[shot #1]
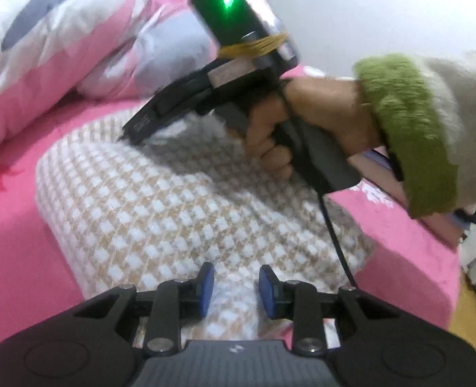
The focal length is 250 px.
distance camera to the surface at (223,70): 5.8 inches
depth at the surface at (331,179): 6.2 inches
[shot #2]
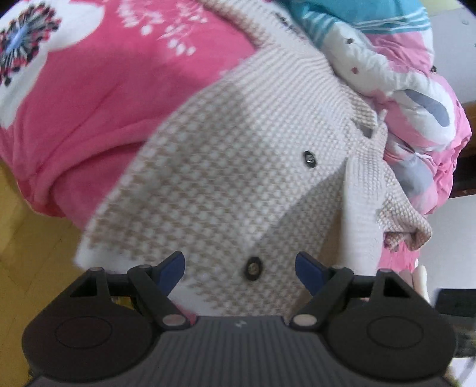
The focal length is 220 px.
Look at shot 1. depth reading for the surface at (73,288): 7.2 inches
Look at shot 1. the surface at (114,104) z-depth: 13.6 inches
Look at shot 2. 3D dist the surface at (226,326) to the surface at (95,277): 2.4 inches
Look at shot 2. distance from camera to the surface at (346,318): 2.3 inches
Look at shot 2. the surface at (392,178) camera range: 16.6 inches
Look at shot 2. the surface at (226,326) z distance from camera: 2.3 inches
